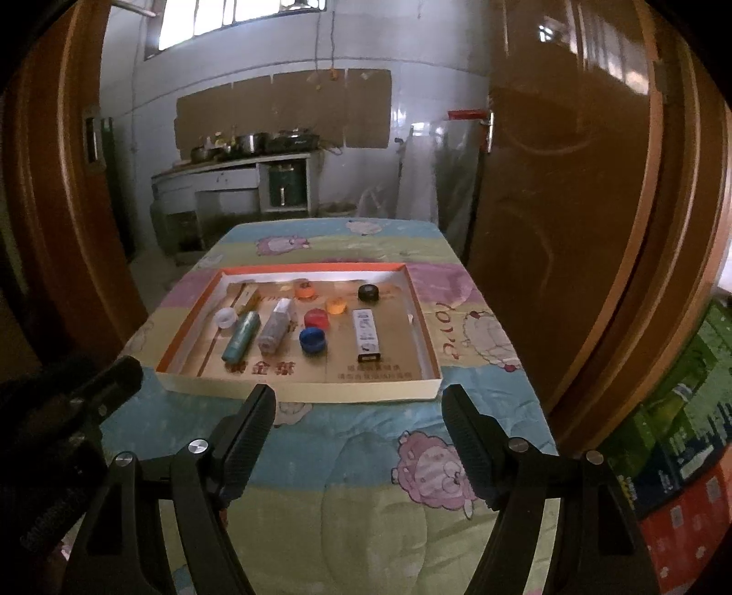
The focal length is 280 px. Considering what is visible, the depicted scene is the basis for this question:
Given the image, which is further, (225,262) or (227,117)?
(227,117)

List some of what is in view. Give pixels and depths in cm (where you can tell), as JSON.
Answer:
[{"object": "orange-rimmed cardboard tray", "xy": [302, 392], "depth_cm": 25.3}, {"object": "white box", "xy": [367, 335], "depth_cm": 32.5}, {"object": "clear floral box", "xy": [276, 326]}, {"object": "teal tube", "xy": [241, 335], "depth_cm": 32.0}, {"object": "gold box", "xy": [250, 293], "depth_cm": 38.5}]

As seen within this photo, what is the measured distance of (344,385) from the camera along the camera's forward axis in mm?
246

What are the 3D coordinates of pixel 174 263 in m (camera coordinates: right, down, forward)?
(-1.531, -0.412, 1.936)

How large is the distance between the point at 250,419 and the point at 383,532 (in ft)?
0.52

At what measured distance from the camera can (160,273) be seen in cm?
182.4

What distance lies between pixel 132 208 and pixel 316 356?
2994mm

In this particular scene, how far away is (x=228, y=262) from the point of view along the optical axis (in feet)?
1.69

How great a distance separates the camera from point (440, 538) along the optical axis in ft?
0.52

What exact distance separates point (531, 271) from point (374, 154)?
168.4cm

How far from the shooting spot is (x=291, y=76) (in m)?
1.52

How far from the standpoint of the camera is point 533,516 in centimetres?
4.5

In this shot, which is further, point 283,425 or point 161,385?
point 161,385

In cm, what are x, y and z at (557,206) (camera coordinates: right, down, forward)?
(47.6, -25.9, 52.5)

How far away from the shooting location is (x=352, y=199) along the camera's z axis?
2093 mm

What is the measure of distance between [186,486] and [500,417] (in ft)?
0.92

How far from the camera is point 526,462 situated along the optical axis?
63 mm

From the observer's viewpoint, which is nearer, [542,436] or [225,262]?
[542,436]
